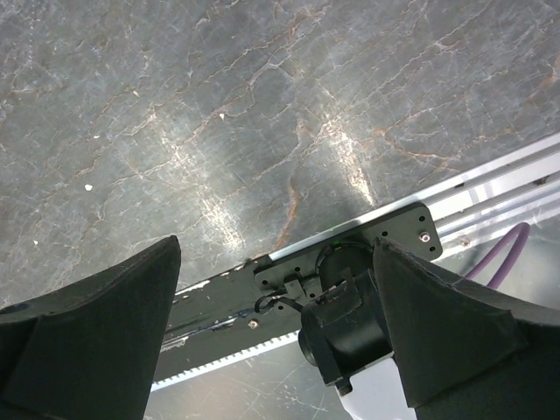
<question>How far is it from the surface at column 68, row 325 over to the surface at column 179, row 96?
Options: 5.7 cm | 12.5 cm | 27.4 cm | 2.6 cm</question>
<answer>27.4 cm</answer>
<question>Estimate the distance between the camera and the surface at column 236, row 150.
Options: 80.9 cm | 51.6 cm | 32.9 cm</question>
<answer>32.9 cm</answer>
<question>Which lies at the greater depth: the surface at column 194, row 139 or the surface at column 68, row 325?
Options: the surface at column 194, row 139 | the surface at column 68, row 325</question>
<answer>the surface at column 194, row 139</answer>
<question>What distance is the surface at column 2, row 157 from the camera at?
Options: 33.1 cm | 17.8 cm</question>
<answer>33.1 cm</answer>
